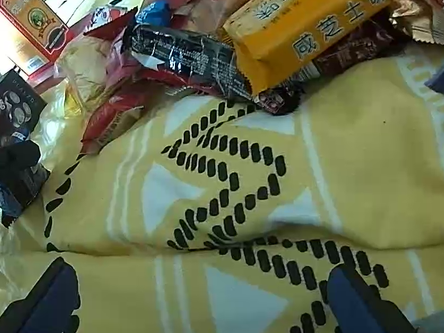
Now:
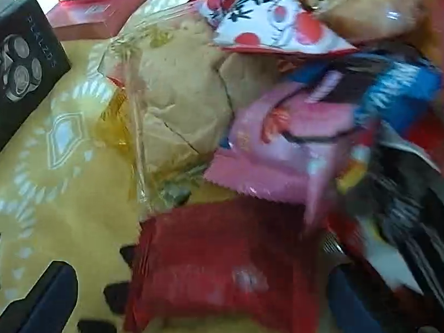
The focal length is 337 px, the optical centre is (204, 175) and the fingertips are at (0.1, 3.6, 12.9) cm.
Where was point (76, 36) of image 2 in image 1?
[45, 87]
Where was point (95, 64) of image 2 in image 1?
[59, 92]
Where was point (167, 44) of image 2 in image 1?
[77, 50]
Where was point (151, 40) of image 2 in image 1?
[70, 52]
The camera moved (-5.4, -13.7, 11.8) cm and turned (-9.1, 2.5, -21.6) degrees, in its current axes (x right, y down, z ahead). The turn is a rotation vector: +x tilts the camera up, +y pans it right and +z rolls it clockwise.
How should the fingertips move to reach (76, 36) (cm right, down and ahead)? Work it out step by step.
Same point in image 1: (45, 87)
Lens distortion: too large to triangulate
Estimated depth ≈ 26.4 cm
Right of the camera ≈ -11.3 cm
Down from the camera ≈ -12.3 cm
From the fingertips = (right, down, depth) − fingertips = (-11.3, -12.3, 26.4) − (0.1, 3.6, 12.9) = (-11.4, -15.9, 13.5) cm
Would the fingertips close on that exact spot? no
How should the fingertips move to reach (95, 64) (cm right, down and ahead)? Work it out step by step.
Same point in image 1: (59, 92)
Lens distortion: too large to triangulate
Estimated depth ≈ 22.6 cm
Right of the camera ≈ -7.9 cm
Down from the camera ≈ -8.0 cm
From the fingertips = (right, down, depth) − fingertips = (-7.9, -8.0, 22.6) − (0.1, 3.6, 12.9) = (-8.0, -11.6, 9.7) cm
Would the fingertips close on that exact spot? no
